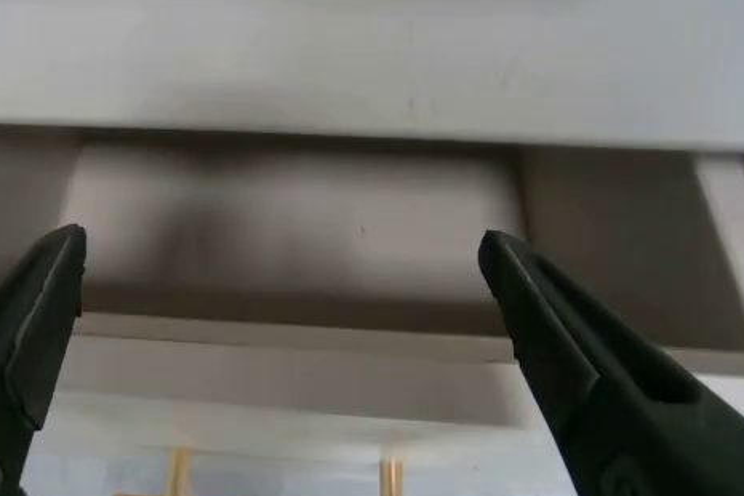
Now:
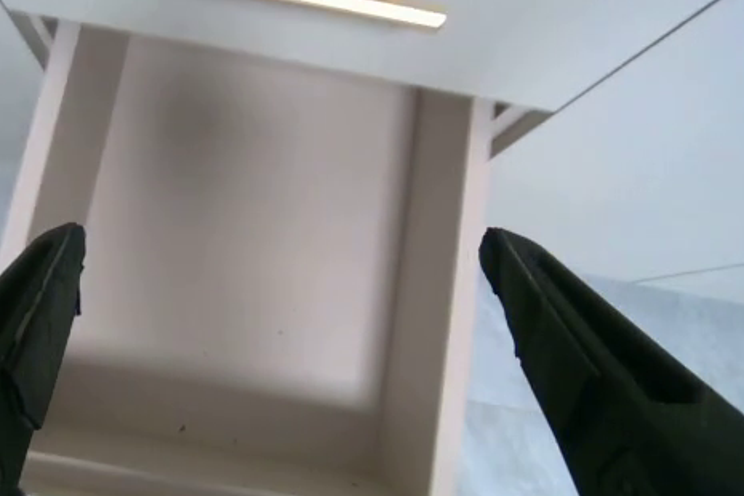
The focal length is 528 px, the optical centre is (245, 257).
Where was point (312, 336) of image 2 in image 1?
out of view
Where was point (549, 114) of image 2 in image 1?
out of view
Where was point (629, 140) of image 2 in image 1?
out of view
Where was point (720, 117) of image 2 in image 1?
out of view
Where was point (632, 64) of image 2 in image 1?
out of view
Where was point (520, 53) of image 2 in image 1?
out of view
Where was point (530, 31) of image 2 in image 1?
out of view
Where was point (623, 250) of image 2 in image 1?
out of view
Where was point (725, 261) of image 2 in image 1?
out of view
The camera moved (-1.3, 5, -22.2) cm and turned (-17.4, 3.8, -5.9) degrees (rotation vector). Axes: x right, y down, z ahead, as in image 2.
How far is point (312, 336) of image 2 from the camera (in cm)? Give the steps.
In image 1: out of view, so can't triangulate
Depth by eye ≈ 53.4 cm
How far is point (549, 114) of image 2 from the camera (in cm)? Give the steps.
In image 1: out of view, so can't triangulate
Depth by eye ≈ 43.0 cm
